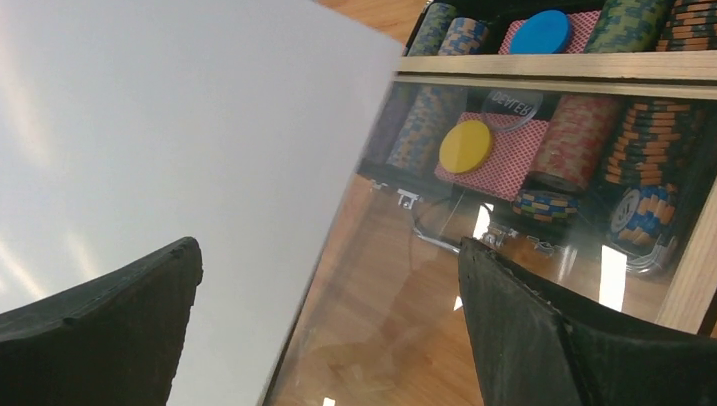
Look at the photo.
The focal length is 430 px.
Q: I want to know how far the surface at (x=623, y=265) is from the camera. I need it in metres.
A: Approximately 0.246 m
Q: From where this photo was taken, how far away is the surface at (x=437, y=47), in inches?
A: Approximately 16.8 in
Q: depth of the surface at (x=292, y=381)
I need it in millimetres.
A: Approximately 465 mm
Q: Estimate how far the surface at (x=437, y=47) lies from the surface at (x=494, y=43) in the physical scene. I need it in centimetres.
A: Approximately 5.6 cm
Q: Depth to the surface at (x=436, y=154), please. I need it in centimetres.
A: Approximately 38.6 cm
